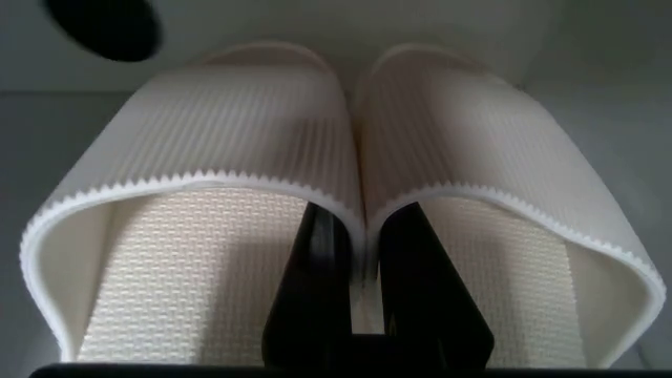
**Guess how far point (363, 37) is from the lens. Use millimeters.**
approximately 215 millimeters

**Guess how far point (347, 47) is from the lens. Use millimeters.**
approximately 219 millimeters

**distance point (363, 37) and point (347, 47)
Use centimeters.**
approximately 1.2 centimeters

